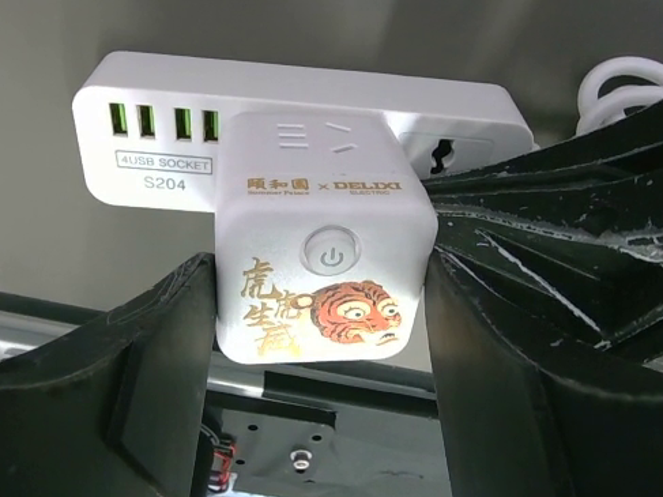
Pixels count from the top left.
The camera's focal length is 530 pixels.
1. Which is closest to the camera between the white power strip seen at (151, 113) and the white tiger-printed cube plug?
[a] the white tiger-printed cube plug
[b] the white power strip
a
2. The white tiger-printed cube plug: how wide?
[a] 117 mm
[b] 80 mm
[c] 170 mm
[d] 55 mm
d
